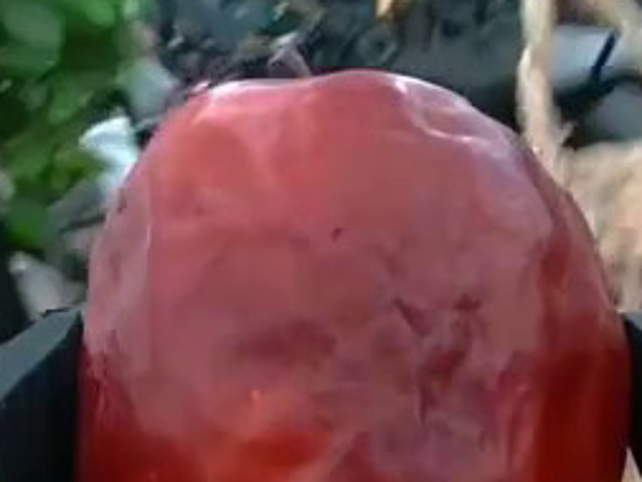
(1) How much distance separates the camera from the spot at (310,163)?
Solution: About 8.1cm
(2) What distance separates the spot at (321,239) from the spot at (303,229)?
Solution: About 0.2cm
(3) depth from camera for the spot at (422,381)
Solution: About 7.7cm
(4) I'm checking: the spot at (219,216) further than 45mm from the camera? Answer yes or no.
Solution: Yes
